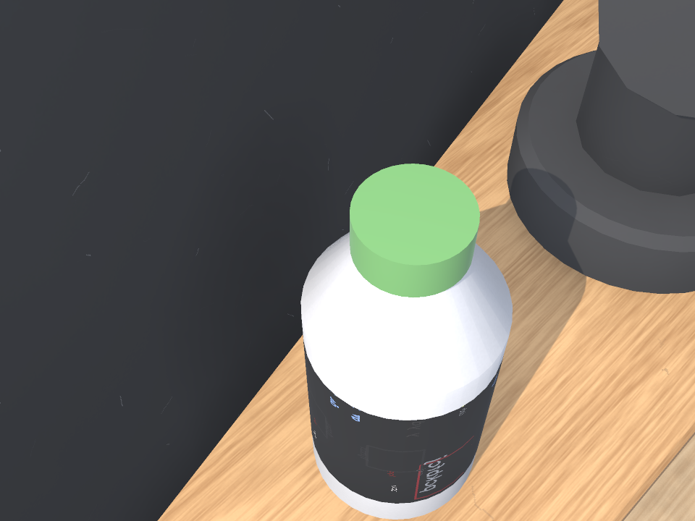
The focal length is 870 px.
What's the depth to the bottle at (403, 344)? 21.0 centimetres
What's the depth to the spot at (516, 84)? 40.7 centimetres
What's the depth to the spot at (303, 267)? 29.8 centimetres
What's the depth to the spot at (253, 416)? 30.9 centimetres
What's the depth to the spot at (512, 19)? 38.0 centimetres
